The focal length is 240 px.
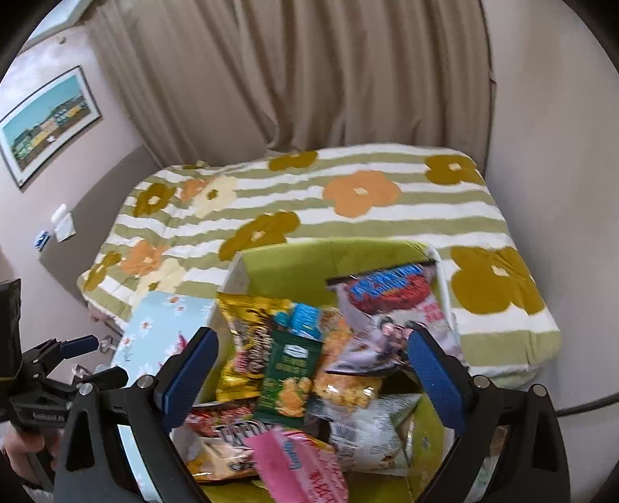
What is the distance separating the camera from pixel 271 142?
1.32 metres

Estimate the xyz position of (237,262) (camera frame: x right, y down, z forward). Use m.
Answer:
(-0.094, 0.014, 0.303)

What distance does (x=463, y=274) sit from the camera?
492 mm

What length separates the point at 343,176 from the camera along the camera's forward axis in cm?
96.5

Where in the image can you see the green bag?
(291, 373)

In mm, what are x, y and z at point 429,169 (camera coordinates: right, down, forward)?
(502, -348, 872)

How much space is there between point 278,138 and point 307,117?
0.21 meters

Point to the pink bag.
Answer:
[307,467]

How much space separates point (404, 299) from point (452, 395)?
129 mm

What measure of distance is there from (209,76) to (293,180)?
859mm

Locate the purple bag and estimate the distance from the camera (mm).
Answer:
(393, 306), 183 mm

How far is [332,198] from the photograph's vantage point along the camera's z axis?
0.89 meters

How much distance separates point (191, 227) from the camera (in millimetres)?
1020

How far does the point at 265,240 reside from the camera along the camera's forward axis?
0.82 metres

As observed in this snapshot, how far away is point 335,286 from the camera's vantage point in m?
0.23

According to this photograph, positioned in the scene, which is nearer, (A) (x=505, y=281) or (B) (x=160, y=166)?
(A) (x=505, y=281)

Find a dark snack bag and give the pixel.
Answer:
(236, 430)

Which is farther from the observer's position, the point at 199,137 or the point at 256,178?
the point at 199,137

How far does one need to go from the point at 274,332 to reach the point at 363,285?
99 mm

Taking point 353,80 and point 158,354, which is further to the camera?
point 353,80

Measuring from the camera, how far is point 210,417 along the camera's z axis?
17.9 centimetres
